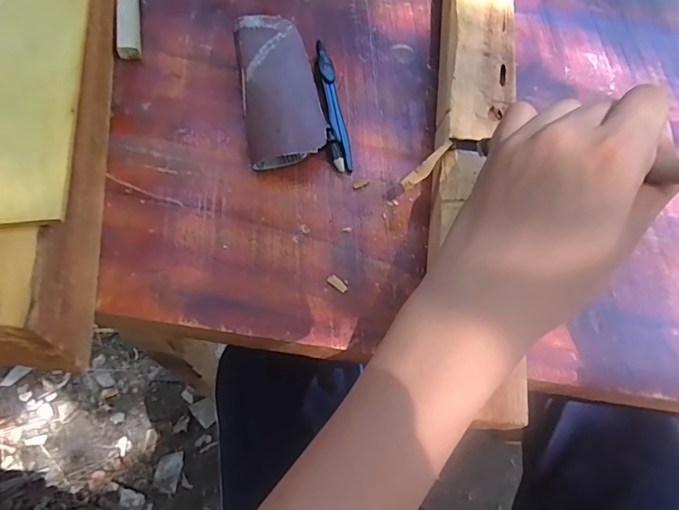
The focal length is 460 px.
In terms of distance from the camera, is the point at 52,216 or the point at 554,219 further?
the point at 52,216

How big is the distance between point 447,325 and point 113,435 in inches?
42.27

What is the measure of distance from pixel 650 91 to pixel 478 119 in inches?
4.19

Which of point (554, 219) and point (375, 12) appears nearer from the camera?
point (554, 219)

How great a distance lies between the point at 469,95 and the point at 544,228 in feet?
0.47

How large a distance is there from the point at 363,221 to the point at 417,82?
0.422 feet

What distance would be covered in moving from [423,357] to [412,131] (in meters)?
0.19

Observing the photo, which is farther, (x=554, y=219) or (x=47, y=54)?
(x=47, y=54)

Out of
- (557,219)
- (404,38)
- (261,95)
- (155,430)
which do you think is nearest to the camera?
(557,219)

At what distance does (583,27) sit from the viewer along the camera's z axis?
0.39 meters

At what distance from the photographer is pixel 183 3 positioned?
35.7cm

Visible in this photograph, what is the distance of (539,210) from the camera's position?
18.8 cm

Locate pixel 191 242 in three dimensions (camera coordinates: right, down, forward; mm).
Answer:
(-85, -7, 274)

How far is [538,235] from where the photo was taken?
186 mm

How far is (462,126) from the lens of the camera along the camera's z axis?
0.28 meters

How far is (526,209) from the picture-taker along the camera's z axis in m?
0.19

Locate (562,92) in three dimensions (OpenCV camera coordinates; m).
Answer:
(0.174, -0.126, 0.348)

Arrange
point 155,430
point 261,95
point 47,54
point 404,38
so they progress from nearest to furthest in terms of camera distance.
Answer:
point 47,54 → point 261,95 → point 404,38 → point 155,430

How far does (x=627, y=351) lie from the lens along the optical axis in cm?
26.9

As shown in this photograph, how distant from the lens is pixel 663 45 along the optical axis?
0.39m

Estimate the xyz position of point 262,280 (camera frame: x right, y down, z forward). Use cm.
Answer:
(-4.4, 1.4, 26.6)

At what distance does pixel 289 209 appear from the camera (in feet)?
0.94

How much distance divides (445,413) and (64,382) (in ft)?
3.74
